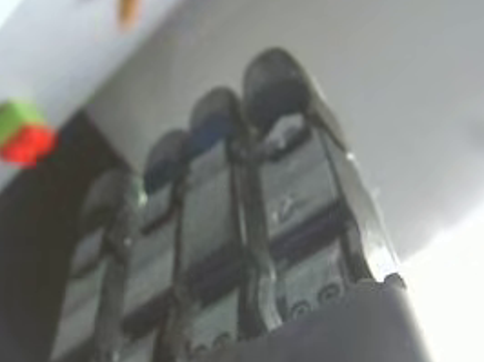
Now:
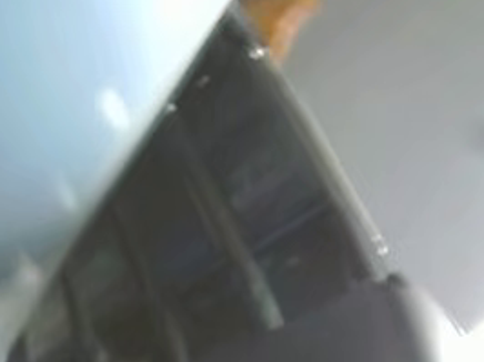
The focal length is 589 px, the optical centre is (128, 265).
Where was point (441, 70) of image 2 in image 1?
[343, 51]
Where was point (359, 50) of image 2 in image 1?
[275, 27]
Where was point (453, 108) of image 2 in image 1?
[352, 87]
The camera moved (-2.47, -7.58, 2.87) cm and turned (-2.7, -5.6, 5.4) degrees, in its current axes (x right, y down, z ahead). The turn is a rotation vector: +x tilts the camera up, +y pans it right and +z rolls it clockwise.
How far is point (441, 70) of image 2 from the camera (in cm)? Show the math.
Match in image 1: (343, 51)
Lens distortion: small
Without the rotation = (343, 51) rotated by (2.7, 5.6, -5.4) degrees = (392, -14)
Parallax in y = -14 - 70 = -84 px
Pixels from centre = -14 - 265 = -279 px
Depth = (focal length · move down - pixels from centre · move ahead) / parallax = (589 · (-7.58) - (-279) · 2.87) / (-84) = (-4464.62 - (-800.73)) / (-84) = -3663.89 / (-84) = 43.6 cm
